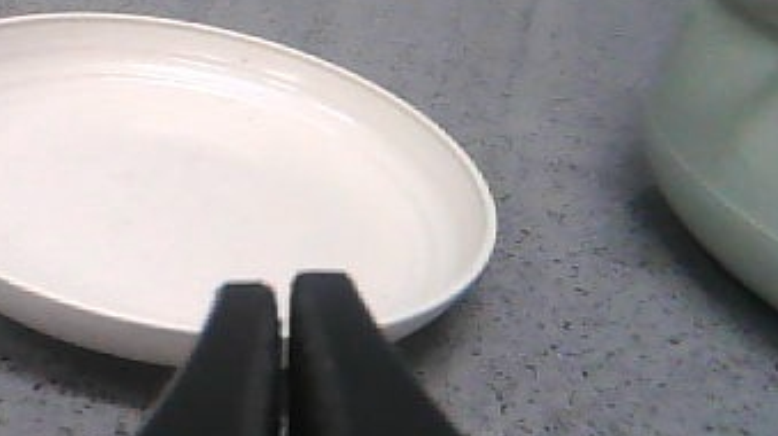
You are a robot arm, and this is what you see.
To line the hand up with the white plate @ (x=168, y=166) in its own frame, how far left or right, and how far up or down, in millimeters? To center the white plate @ (x=168, y=166) on the tool axis, the gripper moves 32 mm left and 99 mm down.
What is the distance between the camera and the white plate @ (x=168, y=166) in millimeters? Relative to the camera, the white plate @ (x=168, y=166) sits at a depth of 379 mm.
